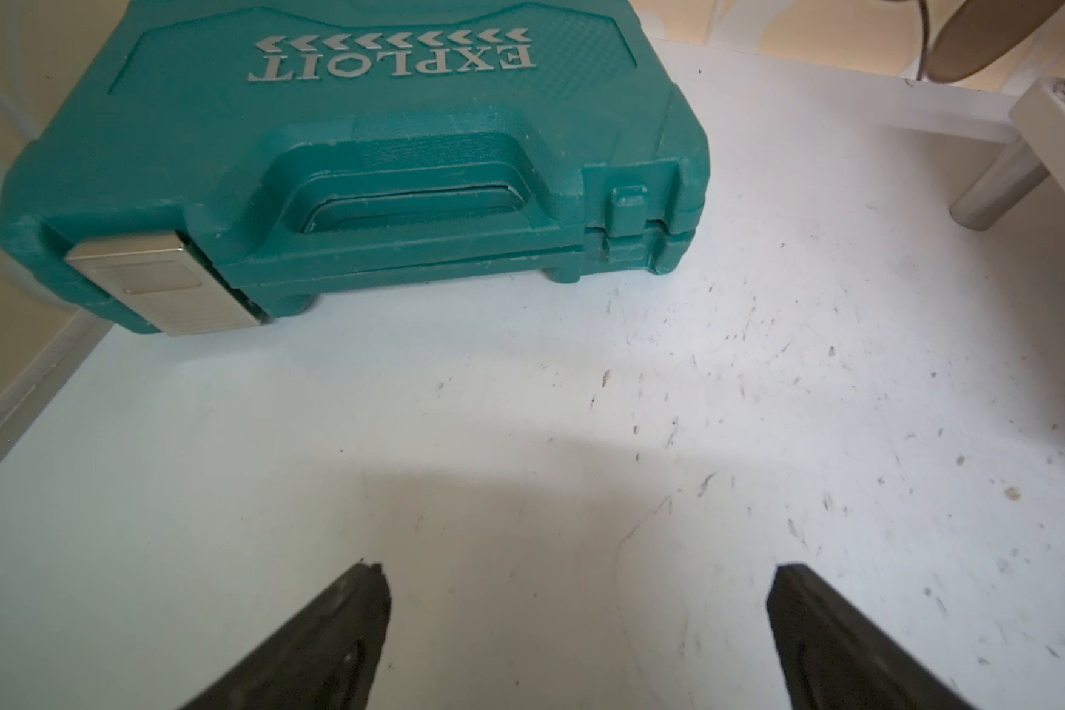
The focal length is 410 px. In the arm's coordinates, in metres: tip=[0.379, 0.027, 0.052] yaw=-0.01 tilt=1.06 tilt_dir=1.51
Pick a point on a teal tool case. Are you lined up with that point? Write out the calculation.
Teal tool case: pixel (352, 156)
Spot straight below the gripper: (568, 602)
Gap right in the image ≈ -0.090 m
Gap up in the image ≈ 0.137 m
Image right, in the arm's axes = (cos(yaw), sin(yaw)) = (cos(-0.01), sin(-0.01)) = (1.000, -0.010)
Image up, in the arm's axes = (-sin(yaw), cos(yaw)) = (0.010, 1.000)
Move = gap right × image right + gap up × image up = -0.090 × (1.000, -0.010) + 0.137 × (0.010, 1.000) = (-0.089, 0.138) m
New position = tip + move = (0.379, 0.027) + (-0.089, 0.138) = (0.290, 0.165) m
Length of the move = √((-0.089)² + 0.138²) = 0.164 m
Lined up (within 0.02 m)? 0.164 ≥ 0.02, so no
